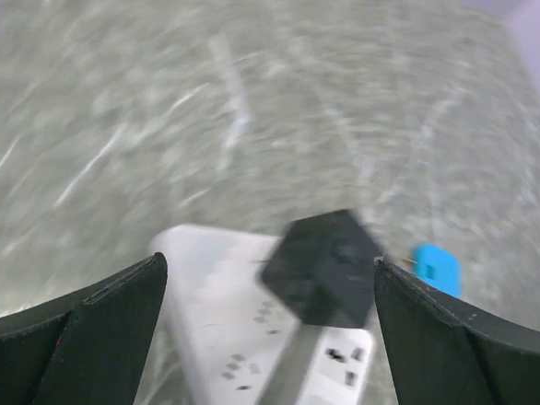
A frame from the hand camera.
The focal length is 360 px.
In the camera image, which way does the gripper travel when it goes straight from the white adapter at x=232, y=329 over to the black cube socket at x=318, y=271: left or right?
Answer: right
If the picture were gradually cropped from its right side, which of the black cube socket or the white adapter would survive longer?
Answer: the white adapter
